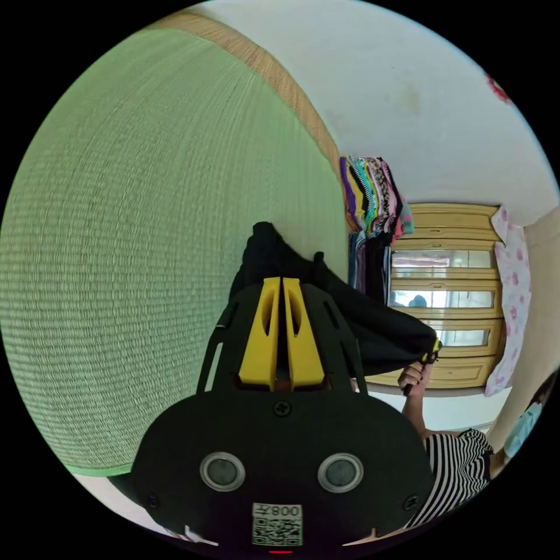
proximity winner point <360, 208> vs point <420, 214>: Point <360, 208>
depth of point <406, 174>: 104.0 cm
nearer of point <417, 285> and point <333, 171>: Point <333, 171>
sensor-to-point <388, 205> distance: 87.9 cm
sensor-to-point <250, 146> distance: 29.4 cm
